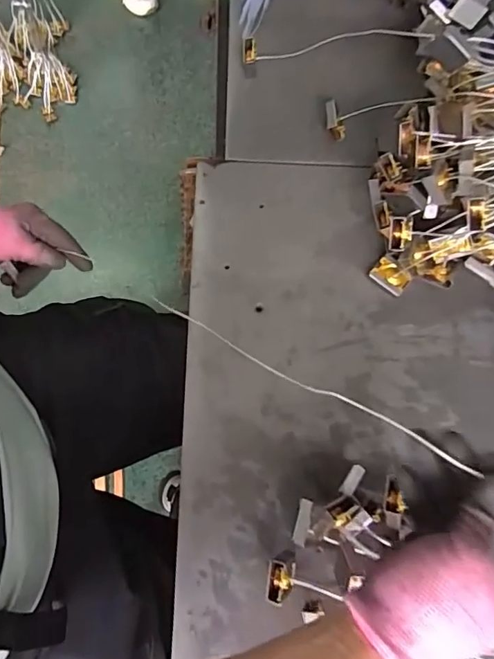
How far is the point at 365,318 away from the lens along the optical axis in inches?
21.02

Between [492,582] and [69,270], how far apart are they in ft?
3.863

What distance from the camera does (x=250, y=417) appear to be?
0.491 meters

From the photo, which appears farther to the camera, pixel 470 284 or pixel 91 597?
pixel 470 284

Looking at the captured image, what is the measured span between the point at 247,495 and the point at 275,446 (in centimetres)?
5.3

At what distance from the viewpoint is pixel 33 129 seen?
4.323 ft

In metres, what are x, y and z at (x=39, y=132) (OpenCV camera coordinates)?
(-0.643, -0.612, 1.319)

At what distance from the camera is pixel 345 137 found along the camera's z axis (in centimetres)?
57.2

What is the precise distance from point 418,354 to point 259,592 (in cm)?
27.2

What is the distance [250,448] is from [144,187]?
1.041m

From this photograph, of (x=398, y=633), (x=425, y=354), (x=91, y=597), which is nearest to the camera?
(x=398, y=633)

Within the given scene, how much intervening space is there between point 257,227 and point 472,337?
245 millimetres

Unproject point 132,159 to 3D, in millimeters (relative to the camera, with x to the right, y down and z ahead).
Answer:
(-352, -519, 1348)

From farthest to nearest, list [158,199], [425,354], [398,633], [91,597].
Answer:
[158,199], [425,354], [91,597], [398,633]

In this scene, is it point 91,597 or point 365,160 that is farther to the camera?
point 365,160

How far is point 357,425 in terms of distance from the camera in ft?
1.658

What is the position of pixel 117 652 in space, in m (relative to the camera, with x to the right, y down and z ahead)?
(-0.125, 0.289, 0.459)

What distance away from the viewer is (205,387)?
487 millimetres

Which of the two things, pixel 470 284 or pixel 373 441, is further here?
pixel 470 284

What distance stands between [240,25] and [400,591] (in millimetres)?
636

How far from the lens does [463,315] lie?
551mm

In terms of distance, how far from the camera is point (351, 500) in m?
0.446

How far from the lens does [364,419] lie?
0.507m
